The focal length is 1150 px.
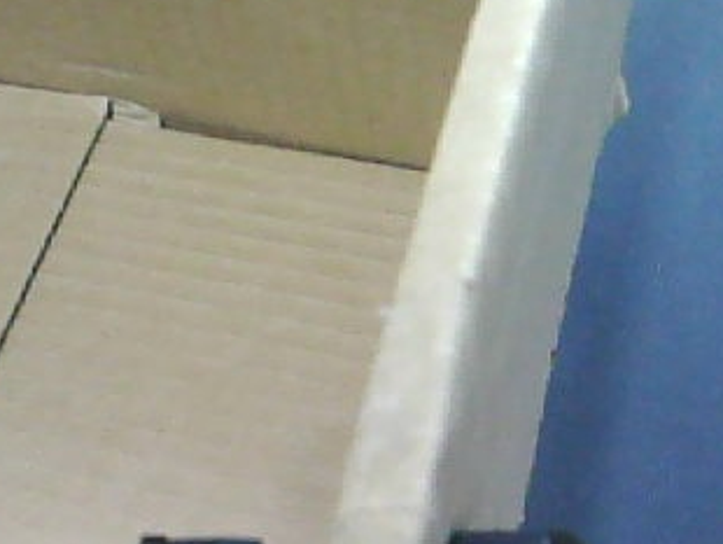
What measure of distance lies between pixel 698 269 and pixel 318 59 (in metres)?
0.294

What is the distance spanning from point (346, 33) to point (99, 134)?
10.2cm

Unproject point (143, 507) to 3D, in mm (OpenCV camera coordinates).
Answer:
(-57, 62, 301)

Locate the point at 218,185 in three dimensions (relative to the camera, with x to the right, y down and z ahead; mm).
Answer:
(-43, -26, 350)

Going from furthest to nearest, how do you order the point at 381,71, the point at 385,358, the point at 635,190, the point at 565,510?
the point at 635,190 → the point at 565,510 → the point at 381,71 → the point at 385,358

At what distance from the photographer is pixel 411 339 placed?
3.71 inches

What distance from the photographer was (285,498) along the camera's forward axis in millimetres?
301

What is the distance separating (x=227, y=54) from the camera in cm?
32.3

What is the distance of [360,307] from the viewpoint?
332 millimetres

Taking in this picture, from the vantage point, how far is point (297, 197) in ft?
1.138

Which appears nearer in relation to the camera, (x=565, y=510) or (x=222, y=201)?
(x=222, y=201)

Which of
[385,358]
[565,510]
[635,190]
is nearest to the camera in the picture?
[385,358]

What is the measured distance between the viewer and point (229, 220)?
13.54 inches

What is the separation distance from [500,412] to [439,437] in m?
0.042

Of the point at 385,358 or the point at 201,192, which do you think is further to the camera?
the point at 201,192

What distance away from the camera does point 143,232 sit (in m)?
0.345

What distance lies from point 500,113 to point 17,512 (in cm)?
24.1

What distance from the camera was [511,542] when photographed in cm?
10.1

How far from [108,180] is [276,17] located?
0.085 metres

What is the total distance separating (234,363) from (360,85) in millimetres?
85

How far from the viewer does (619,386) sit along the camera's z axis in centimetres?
50.2

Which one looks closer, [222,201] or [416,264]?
[416,264]

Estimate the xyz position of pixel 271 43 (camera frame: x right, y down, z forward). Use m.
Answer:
(-0.024, -0.062, 0.314)
